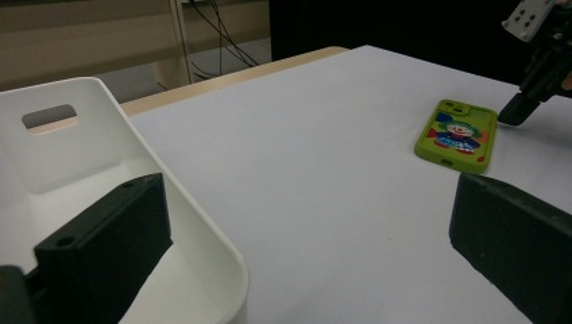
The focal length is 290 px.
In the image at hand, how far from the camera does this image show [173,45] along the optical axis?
1.630 metres

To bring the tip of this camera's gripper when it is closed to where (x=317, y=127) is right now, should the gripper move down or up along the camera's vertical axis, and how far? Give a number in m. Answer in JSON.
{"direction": "up", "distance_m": 0.054}

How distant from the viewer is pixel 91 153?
0.295 meters

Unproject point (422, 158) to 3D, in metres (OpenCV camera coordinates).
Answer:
(0.159, -0.004, 0.336)

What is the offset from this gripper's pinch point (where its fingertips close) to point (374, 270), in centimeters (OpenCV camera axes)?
(5.8, 7.4, 10.6)

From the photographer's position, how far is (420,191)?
0.292 meters

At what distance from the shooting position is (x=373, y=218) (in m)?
0.261

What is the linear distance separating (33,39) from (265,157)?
4.881 ft

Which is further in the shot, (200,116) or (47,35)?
(47,35)

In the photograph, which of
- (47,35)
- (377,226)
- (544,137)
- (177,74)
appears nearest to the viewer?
(377,226)

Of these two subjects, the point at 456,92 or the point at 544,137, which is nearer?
the point at 544,137

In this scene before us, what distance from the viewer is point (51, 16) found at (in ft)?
4.084

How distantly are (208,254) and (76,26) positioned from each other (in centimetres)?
161.6

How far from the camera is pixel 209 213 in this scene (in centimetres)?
26.2

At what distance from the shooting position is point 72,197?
0.901 feet

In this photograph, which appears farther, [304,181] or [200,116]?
[200,116]

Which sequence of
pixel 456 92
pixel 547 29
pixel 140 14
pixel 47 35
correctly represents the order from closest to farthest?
pixel 547 29
pixel 456 92
pixel 47 35
pixel 140 14

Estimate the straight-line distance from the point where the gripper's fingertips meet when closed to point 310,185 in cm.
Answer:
18.3

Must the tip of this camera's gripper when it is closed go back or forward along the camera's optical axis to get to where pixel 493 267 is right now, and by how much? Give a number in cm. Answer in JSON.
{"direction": "back", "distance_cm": 3.4}

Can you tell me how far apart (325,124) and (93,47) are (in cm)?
149.0

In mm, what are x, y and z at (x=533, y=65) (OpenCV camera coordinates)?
(301, -117, 351)

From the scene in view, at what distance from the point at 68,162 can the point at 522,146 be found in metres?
0.514

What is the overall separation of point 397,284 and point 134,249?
0.634 ft

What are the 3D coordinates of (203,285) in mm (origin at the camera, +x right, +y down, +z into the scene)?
(-57, 85, 202)

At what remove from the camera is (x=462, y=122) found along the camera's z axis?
0.379m

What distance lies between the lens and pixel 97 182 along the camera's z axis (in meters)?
0.291

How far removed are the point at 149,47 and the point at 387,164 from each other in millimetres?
1616
